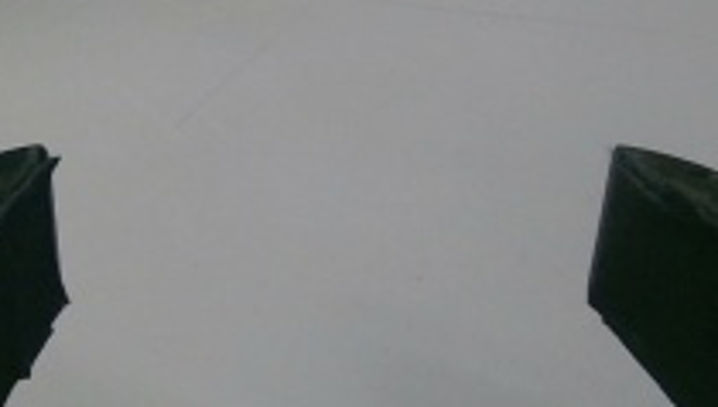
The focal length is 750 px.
please estimate depth for the spot at x=179, y=176
Options: 256 mm | 60 mm | 124 mm
=> 256 mm
Please report the distance between the lens and the spot at x=39, y=100.
Options: 182 mm | 300 mm
=> 300 mm
Which has the larger depth value, the spot at x=268, y=196 or the spot at x=288, y=302?
Options: the spot at x=268, y=196 | the spot at x=288, y=302
=> the spot at x=268, y=196
Could you estimate how far the spot at x=117, y=138 is from the camera?
Options: 275 mm | 893 mm | 153 mm | 495 mm
=> 275 mm
How far from the camera would you say the spot at x=706, y=80 is?
Options: 142 mm | 31 mm | 306 mm | 66 mm
=> 306 mm
distance camera the spot at x=637, y=203
Options: 353 mm | 679 mm | 95 mm | 184 mm
=> 95 mm
